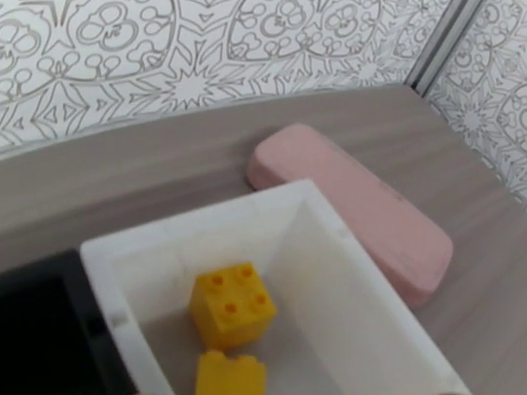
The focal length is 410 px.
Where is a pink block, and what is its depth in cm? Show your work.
Pixel: (411, 250)
Edges: (263, 141), (441, 278)
Span in pixels = √((441 − 263)² + (278 − 141)²) = 225 px
Actual span ≈ 16.3 cm
Depth = focal length × actual span ÷ span in pixels = 410 × 16.3 ÷ 225 = 29.7 cm
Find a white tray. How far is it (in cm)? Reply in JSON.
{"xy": [355, 370], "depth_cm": 21.0}
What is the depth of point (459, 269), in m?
0.323
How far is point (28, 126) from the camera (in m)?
0.268
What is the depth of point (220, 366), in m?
0.180
